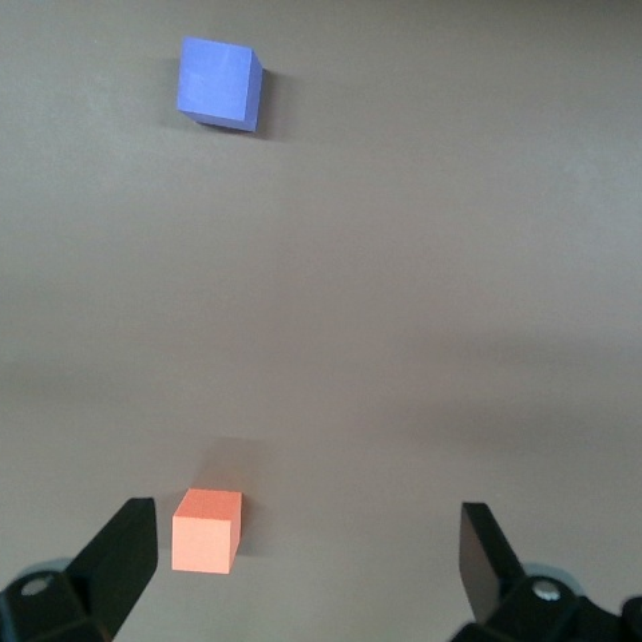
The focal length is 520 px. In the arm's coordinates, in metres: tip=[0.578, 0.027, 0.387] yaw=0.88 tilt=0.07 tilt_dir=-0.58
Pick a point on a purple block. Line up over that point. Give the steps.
Purple block: at (220, 83)
Where the gripper would land: (330, 313)
Error right in the picture: about -0.089 m
Error up in the picture: about 0.213 m
Picture right, in the arm's axes = (cos(yaw), sin(yaw)) = (cos(0.88), sin(0.88)) = (0.637, 0.771)
Picture up, in the arm's axes = (-sin(yaw), cos(yaw)) = (-0.771, 0.637)
Move = error right * picture right + error up * picture up = -0.089 * (0.637, 0.771) + 0.213 * (-0.771, 0.637) = (-0.221, 0.067) m
Target = tip + move = (0.578, 0.027) + (-0.221, 0.067) = (0.357, 0.094) m
Distance to move = sqrt((-0.221)^2 + 0.067^2) = 0.231 m
Lined up before the move (within 0.02 m)? 0.231 >= 0.02, so no
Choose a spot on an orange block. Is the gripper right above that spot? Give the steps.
Orange block: at (205, 530)
Where the gripper would land: (330, 313)
Error right in the picture: about -0.134 m
Error up in the picture: about -0.217 m
Picture right, in the arm's axes = (cos(yaw), sin(yaw)) = (cos(0.88), sin(0.88)) = (0.637, 0.771)
Picture up, in the arm's axes = (-sin(yaw), cos(yaw)) = (-0.771, 0.637)
Move = error right * picture right + error up * picture up = -0.134 * (0.637, 0.771) + (-0.217) * (-0.771, 0.637) = (0.082, -0.242) m
Target = tip + move = (0.578, 0.027) + (0.082, -0.242) = (0.660, -0.215) m
Distance to move = sqrt(0.082^2 + (-0.242)^2) = 0.256 m
Lined up (within 0.02 m)? 0.256 >= 0.02, so no
